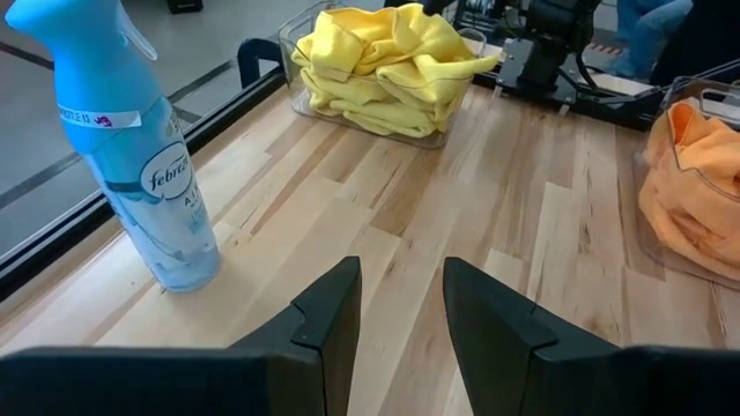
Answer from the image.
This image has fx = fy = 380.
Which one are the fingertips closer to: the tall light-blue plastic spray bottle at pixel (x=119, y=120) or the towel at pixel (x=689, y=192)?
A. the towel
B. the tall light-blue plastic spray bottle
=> B.
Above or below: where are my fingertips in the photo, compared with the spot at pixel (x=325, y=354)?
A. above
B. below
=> A.
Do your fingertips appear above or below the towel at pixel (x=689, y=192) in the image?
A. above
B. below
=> B.
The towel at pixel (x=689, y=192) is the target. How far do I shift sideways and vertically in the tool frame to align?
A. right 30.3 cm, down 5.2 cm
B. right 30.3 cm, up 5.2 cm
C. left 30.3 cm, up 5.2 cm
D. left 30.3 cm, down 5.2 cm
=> A.
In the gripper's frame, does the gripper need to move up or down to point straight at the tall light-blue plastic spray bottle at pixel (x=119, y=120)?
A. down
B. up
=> B.
